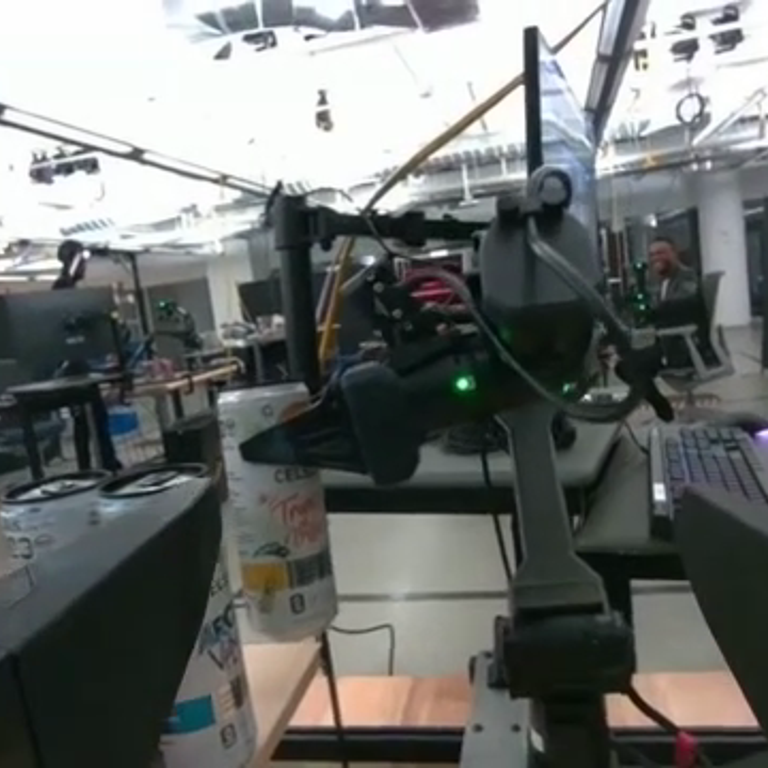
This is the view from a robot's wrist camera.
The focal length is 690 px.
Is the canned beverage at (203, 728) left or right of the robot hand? left
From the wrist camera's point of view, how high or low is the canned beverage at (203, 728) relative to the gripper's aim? 21.8 cm down
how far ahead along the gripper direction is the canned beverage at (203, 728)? 16.5 cm
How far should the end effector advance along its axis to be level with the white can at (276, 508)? 26.2 cm
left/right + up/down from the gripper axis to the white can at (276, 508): 7.7 cm left; 14.9 cm down
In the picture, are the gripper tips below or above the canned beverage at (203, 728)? above
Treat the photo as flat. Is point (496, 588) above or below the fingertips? below
